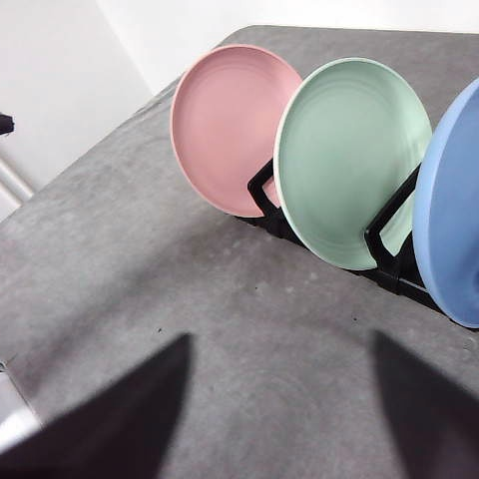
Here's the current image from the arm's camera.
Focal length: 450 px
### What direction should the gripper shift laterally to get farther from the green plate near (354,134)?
Left.

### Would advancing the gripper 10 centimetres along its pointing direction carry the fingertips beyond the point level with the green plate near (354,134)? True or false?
False.

